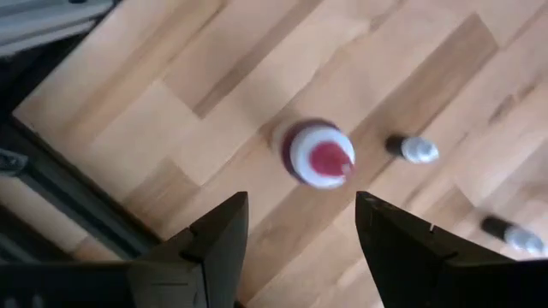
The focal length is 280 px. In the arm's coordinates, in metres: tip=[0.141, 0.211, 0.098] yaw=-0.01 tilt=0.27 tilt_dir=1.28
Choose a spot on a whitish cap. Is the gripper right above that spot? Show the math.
Whitish cap: at (318, 154)
Going straight down, the gripper lands at: (280, 165)
Error right in the picture ≈ 0.008 m
Error up in the picture ≈ 0.018 m
Picture right, in the arm's axes = (cos(yaw), sin(yaw)) = (cos(-0.01), sin(-0.01)) = (1.000, -0.010)
Picture up, in the arm's axes = (-sin(yaw), cos(yaw)) = (0.010, 1.000)
Move = error right × picture right + error up × picture up = 0.008 × (1.000, -0.010) + 0.018 × (0.010, 1.000) = (0.008, 0.018) m
Goal = tip + move = (0.141, 0.211) + (0.008, 0.018) = (0.149, 0.229) m
Distance to move = √(0.008² + 0.018²) = 0.01970 m
Lined up (within 0.02 m)? 0.01970 < 0.02, so yes
